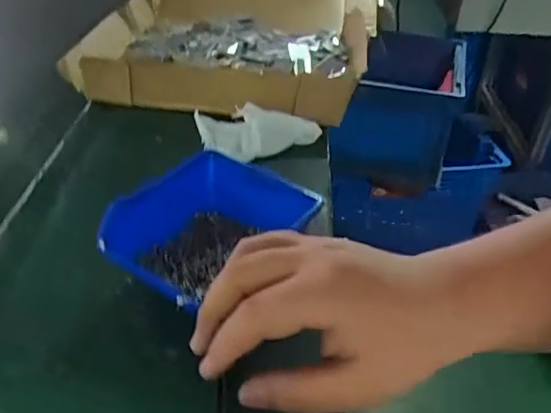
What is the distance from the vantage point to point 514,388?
444mm

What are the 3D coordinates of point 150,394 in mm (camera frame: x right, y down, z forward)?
(-79, 119, 343)

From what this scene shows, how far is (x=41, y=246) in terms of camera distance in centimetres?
48.4

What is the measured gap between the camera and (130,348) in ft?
1.224

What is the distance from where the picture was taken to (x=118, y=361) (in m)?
0.366

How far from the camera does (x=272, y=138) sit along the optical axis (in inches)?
23.30

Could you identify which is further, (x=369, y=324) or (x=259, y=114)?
(x=259, y=114)

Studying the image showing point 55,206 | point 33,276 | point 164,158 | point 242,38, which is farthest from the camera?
point 242,38

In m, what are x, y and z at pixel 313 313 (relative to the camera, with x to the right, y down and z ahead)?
(0.018, 0.050, 0.254)

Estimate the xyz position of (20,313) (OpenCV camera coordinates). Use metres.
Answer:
(-0.190, 0.080, 0.403)

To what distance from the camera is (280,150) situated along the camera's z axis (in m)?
0.592

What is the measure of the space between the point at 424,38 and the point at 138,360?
1.325 m

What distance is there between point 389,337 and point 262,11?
87.4 centimetres

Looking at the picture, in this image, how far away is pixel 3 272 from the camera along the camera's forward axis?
443 mm

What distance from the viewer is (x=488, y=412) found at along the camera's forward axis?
45.2 cm

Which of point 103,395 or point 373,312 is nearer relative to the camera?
point 373,312

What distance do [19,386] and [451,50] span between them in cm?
154.4

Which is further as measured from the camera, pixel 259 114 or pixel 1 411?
pixel 259 114

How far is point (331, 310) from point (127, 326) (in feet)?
0.636

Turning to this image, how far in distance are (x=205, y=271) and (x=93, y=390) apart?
0.386ft

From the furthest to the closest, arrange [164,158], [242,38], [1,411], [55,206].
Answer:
[242,38] > [164,158] > [55,206] > [1,411]

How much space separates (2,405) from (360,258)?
239 millimetres

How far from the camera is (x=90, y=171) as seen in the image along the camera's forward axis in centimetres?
56.2
